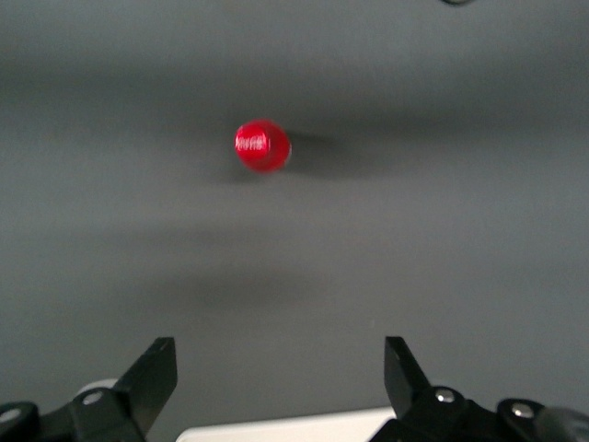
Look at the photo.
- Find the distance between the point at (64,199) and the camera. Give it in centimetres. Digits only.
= 46.0
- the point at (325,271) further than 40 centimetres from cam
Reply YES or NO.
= YES
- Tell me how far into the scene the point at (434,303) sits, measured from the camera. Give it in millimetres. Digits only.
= 485
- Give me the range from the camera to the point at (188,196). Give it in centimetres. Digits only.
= 46.1
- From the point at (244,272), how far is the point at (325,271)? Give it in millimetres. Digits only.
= 109
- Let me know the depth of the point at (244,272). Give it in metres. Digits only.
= 0.476
